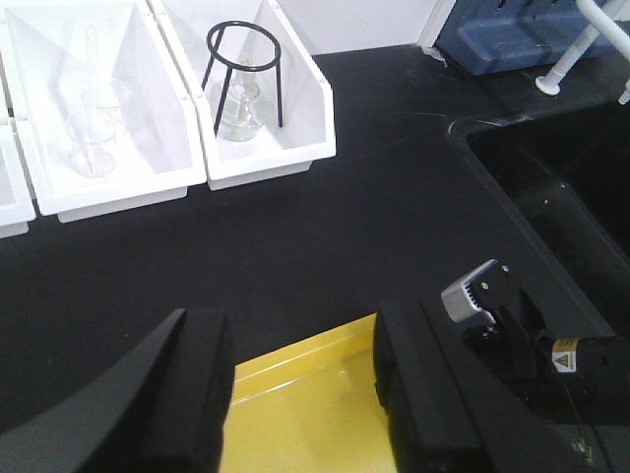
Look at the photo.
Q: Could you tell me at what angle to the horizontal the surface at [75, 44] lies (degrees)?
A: 87°.
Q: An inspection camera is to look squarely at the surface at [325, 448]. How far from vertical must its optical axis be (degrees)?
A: 1°.
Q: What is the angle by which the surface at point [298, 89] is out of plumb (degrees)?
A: 7°.
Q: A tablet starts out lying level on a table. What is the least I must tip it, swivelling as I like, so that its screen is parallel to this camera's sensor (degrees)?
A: 36°.
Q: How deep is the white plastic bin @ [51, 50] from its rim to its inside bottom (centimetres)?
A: 10.7 cm.
